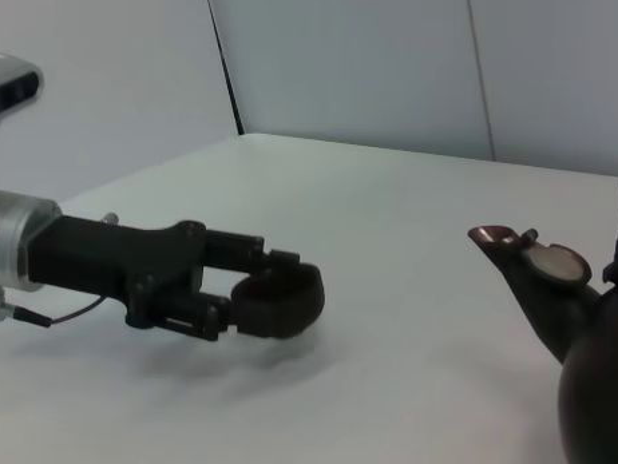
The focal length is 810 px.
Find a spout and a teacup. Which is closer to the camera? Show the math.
Spout: at (521, 254), depth ≈ 32.5 cm
Teacup: at (277, 298), depth ≈ 43.1 cm
Comparison: 32.5 < 43.1
Answer: spout
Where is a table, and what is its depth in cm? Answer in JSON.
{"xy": [181, 427], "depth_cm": 41.4}
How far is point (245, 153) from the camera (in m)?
0.94
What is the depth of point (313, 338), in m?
0.47
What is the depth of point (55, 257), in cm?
44.9
